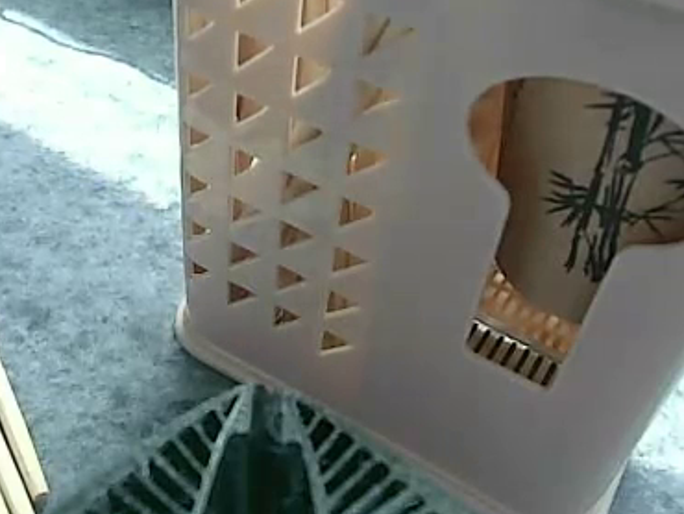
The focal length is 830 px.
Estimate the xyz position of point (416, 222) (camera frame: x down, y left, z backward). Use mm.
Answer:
(-8, -17, -187)

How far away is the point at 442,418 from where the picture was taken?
0.723ft

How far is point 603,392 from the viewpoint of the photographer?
188 mm

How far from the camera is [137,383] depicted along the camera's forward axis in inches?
9.81

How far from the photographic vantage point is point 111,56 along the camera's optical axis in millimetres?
388

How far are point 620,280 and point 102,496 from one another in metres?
0.112

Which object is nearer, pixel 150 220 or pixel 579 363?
pixel 579 363

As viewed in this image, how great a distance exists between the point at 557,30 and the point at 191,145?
0.337 ft

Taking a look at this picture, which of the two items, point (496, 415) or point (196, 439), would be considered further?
point (496, 415)

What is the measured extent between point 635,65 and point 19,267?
0.694 feet

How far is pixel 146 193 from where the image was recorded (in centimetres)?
31.6

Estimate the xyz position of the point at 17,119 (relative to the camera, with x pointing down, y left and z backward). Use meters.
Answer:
(-0.057, 0.134, -0.341)

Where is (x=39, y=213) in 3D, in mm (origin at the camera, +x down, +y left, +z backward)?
(-16, 109, -300)

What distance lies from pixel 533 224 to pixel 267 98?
0.215 ft

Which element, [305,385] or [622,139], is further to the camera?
[305,385]

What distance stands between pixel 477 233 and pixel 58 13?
308 mm

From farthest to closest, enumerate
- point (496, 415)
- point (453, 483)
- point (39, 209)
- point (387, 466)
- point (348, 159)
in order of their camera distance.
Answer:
point (39, 209)
point (453, 483)
point (496, 415)
point (348, 159)
point (387, 466)

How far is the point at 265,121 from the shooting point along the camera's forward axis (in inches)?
7.61

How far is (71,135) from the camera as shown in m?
0.337

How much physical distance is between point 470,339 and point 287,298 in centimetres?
5.2

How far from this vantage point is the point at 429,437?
228 mm

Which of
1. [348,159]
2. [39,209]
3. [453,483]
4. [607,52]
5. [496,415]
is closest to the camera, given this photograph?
[607,52]

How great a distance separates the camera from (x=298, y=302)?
22.5 centimetres
